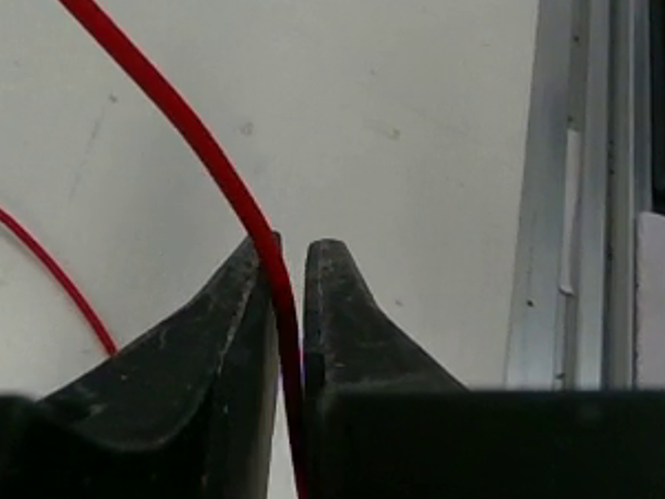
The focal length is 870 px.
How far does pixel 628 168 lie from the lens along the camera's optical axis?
351 mm

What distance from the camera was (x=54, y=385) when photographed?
0.260 meters

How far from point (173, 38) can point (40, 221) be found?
87mm

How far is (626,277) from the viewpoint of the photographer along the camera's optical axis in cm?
33.1

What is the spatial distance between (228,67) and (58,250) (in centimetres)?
9.4

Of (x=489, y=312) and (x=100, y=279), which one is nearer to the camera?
(x=100, y=279)

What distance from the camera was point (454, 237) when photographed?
0.315m

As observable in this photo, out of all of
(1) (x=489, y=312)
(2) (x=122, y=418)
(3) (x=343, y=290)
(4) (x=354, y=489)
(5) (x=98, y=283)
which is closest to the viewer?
(4) (x=354, y=489)

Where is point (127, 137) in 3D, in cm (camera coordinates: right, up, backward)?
(-7.1, 3.9, -29.6)

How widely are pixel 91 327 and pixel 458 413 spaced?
9.72 inches

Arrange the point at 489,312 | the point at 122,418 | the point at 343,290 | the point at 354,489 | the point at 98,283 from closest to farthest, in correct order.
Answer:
the point at 354,489 < the point at 122,418 < the point at 343,290 < the point at 98,283 < the point at 489,312

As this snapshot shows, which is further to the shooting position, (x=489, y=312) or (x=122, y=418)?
(x=489, y=312)

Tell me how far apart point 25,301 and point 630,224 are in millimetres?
224

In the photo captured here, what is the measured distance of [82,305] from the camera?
269mm

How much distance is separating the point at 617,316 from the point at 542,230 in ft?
0.137

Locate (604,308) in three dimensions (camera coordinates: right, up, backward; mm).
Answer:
(103, -22, -332)

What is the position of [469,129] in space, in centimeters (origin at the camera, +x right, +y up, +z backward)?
(5.3, 4.7, -33.6)

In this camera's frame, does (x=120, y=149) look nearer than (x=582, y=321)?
Yes

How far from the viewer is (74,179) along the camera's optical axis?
28.6 cm

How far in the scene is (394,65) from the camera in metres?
0.339

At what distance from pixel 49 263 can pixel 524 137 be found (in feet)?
0.610

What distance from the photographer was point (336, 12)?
0.342m

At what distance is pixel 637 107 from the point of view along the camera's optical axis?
36.3cm
